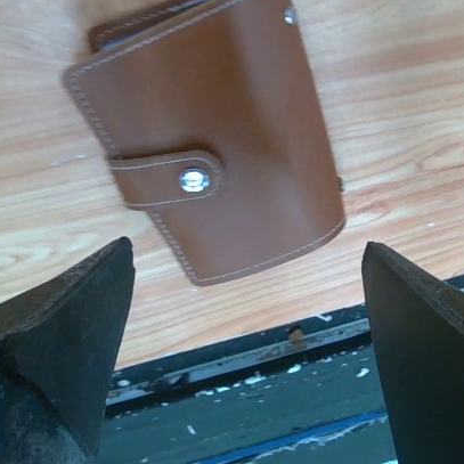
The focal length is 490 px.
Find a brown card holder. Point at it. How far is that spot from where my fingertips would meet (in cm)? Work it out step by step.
Where the fingertips would meet: pixel (247, 253), depth ≈ 14.9 cm
Brown card holder: pixel (194, 90), depth ≈ 16.8 cm
Forward = object depth - fingertip depth = 16.8 - 14.9 = 1.9 cm
Right of the fingertips ≈ -1.8 cm
Down from the fingertips ≈ -5.3 cm
Total distance = sqrt(forward^2 + right^2 + down^2) = sqrt(1.9^2 + (-1.8)^2 + (-5.3)^2) = 5.9 cm
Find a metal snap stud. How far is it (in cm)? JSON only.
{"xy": [194, 178], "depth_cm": 17.8}
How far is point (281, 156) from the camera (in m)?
0.187
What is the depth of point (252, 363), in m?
0.277
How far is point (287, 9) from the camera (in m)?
0.167
